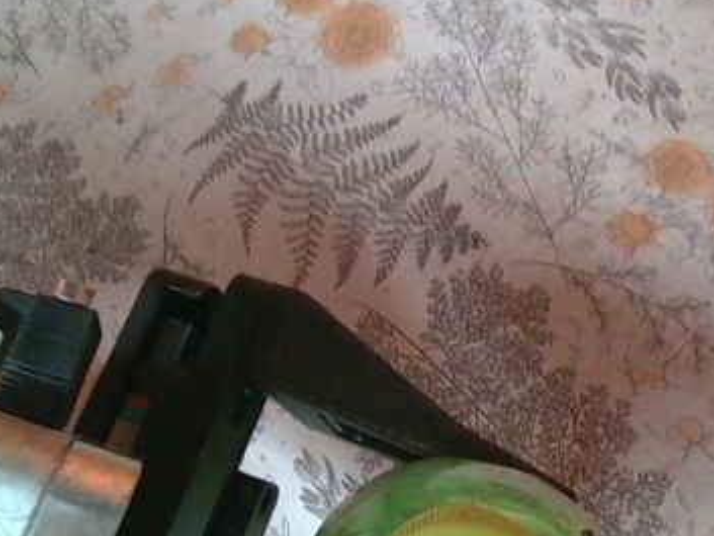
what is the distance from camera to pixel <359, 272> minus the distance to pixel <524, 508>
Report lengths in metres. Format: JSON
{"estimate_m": 0.252}
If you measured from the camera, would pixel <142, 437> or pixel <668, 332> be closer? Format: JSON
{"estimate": "pixel <142, 437>"}
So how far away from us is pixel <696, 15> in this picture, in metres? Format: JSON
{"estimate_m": 0.382}
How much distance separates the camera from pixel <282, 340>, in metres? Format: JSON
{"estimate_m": 0.161}
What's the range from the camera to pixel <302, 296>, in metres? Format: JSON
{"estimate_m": 0.164}
